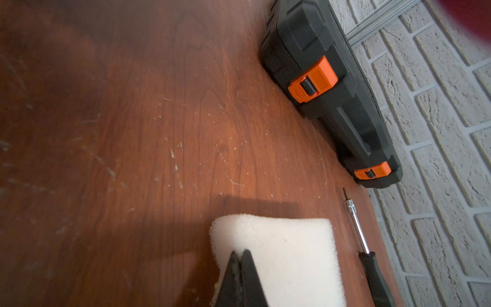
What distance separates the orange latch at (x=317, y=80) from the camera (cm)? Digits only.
21

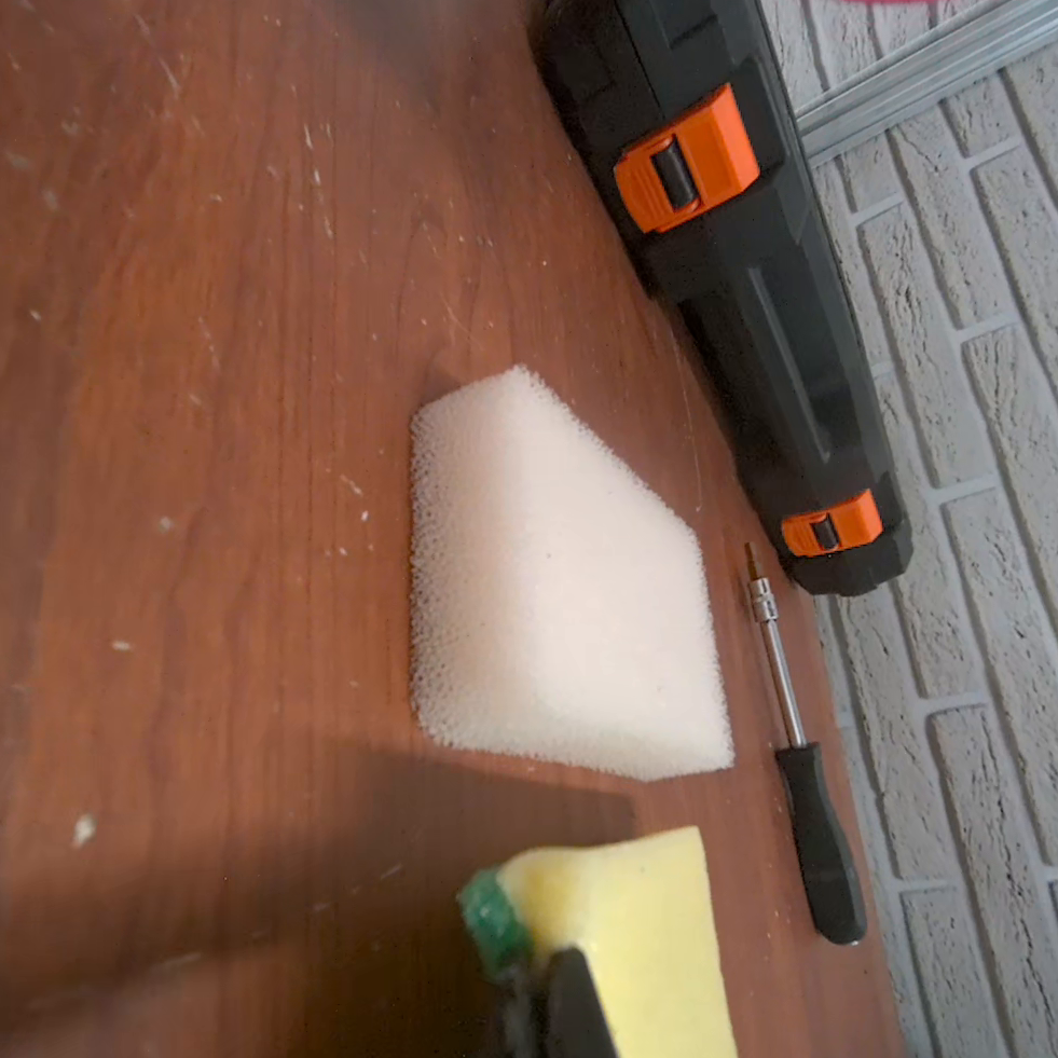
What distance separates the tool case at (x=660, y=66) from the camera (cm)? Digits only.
27

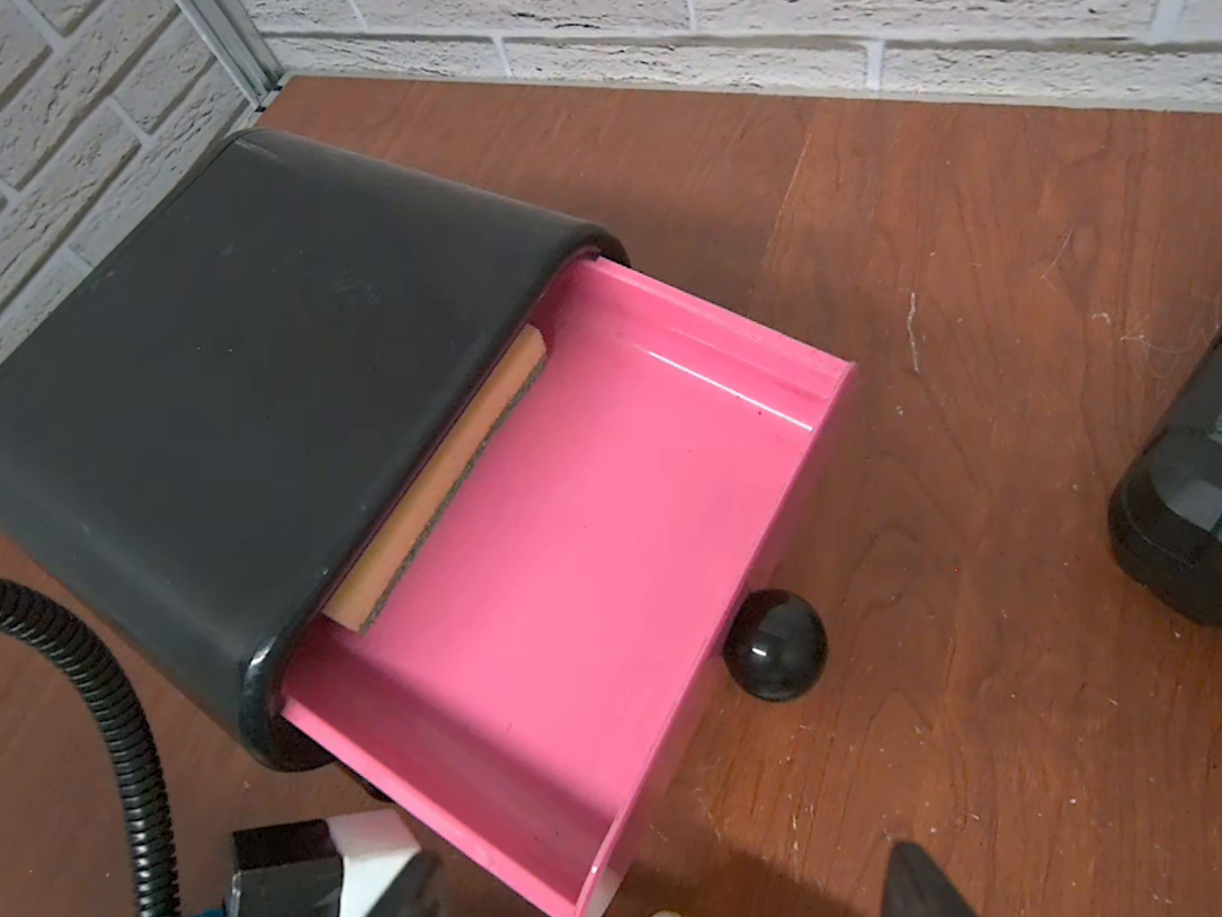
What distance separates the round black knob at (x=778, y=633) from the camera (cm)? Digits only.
24

